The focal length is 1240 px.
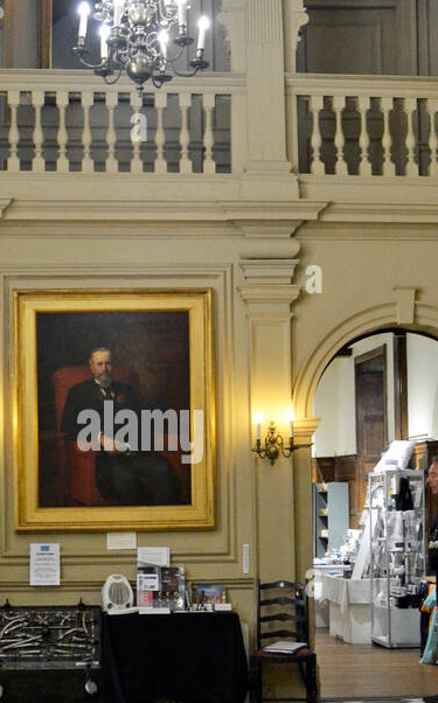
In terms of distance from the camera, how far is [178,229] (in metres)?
10.1

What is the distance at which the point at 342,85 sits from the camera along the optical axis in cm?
1048

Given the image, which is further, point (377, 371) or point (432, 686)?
point (377, 371)

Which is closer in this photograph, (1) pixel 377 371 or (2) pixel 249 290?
(2) pixel 249 290

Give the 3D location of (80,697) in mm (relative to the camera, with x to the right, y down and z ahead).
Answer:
(-1039, 2596, 9035)

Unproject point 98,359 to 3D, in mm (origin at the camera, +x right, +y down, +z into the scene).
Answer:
(-960, 63, 9863)

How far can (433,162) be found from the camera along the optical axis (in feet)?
34.2

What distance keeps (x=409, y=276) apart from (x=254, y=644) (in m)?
3.26

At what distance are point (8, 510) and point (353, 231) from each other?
3.59m

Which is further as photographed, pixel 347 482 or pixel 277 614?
pixel 347 482

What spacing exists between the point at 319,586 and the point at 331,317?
6.41 meters

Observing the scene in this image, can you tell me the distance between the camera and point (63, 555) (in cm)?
959

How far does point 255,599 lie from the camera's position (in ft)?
31.8

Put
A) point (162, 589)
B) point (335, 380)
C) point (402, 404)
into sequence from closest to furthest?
point (162, 589)
point (402, 404)
point (335, 380)

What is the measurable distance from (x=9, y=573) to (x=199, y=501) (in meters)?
1.60

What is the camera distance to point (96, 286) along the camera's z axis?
32.7 ft

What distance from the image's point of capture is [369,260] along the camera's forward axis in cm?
1033

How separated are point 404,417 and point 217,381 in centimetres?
713

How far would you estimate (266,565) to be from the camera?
9.74 m

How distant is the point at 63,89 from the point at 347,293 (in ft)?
9.24

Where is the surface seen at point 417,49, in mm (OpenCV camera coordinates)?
(1834, -2783, 12033)

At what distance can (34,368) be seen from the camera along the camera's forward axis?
9.78 m

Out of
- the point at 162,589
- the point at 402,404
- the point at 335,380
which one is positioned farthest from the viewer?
the point at 335,380
